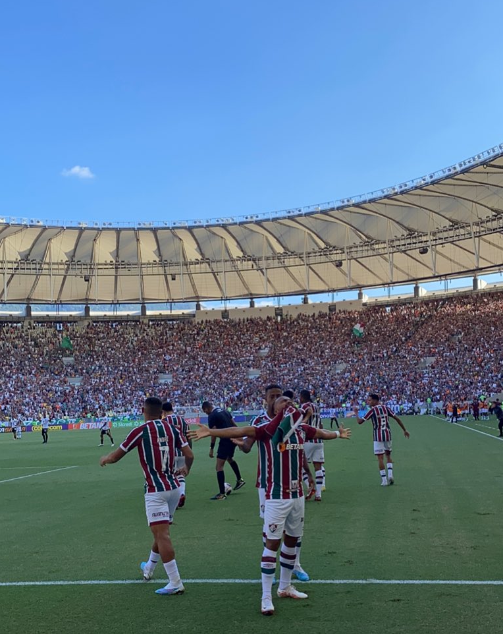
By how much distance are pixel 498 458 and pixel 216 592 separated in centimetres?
1344

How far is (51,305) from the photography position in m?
69.1

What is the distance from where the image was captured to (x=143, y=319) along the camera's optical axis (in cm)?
6951

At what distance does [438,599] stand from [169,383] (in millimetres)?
51930

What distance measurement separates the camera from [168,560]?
6.18 meters

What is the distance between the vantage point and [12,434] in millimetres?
42070

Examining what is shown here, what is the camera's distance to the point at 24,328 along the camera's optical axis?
217 feet

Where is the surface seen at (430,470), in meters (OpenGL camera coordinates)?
(4.41, -3.79, -15.16)

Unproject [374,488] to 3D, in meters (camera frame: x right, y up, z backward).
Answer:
(2.56, -3.56, -12.73)

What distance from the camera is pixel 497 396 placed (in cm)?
4236

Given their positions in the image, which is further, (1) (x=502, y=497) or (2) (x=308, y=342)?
(2) (x=308, y=342)

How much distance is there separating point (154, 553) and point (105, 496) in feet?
22.4

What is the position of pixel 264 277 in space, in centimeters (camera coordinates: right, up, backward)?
(138, 400, -6288)

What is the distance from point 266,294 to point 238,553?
58810 millimetres

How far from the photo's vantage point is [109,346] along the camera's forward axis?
6395 centimetres

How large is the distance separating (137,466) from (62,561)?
1205cm

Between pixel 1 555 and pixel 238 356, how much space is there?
2070 inches

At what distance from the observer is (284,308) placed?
229ft

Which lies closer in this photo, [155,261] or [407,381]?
[407,381]

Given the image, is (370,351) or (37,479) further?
(370,351)

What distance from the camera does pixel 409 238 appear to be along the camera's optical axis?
53964mm

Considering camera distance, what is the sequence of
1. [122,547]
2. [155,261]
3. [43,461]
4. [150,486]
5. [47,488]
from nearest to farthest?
[150,486]
[122,547]
[47,488]
[43,461]
[155,261]

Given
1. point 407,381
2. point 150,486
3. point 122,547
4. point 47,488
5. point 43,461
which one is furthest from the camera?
point 407,381
